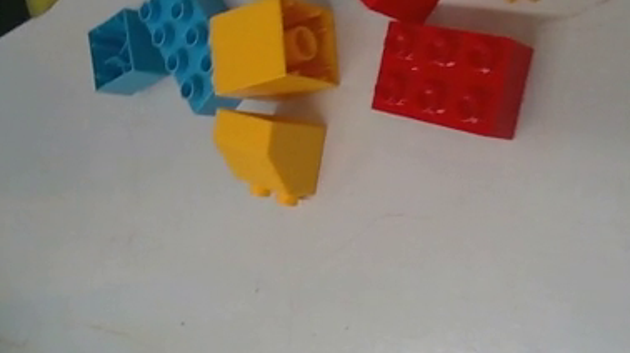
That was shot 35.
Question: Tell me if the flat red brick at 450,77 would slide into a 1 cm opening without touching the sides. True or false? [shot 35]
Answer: False.

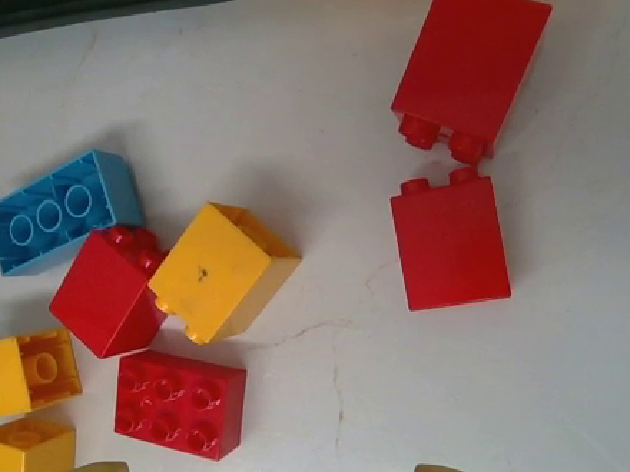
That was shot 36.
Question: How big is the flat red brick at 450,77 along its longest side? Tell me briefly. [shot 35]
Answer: Best guess, 5.1 cm.

